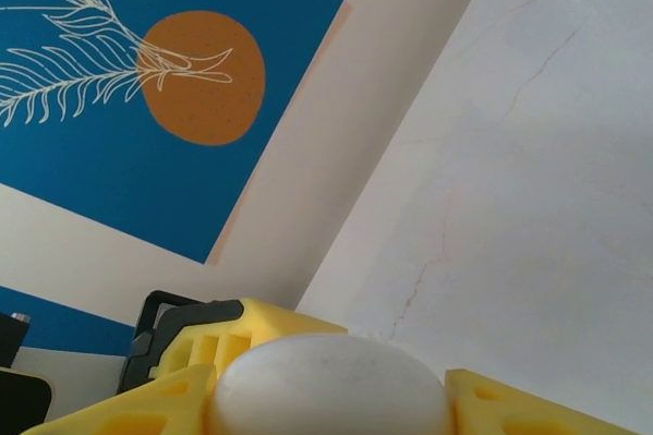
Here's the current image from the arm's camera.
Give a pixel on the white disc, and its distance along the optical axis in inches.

(330, 397), 3.0 inches

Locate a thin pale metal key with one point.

I can't see the thin pale metal key here.

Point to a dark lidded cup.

I don't see the dark lidded cup anywhere in the frame.

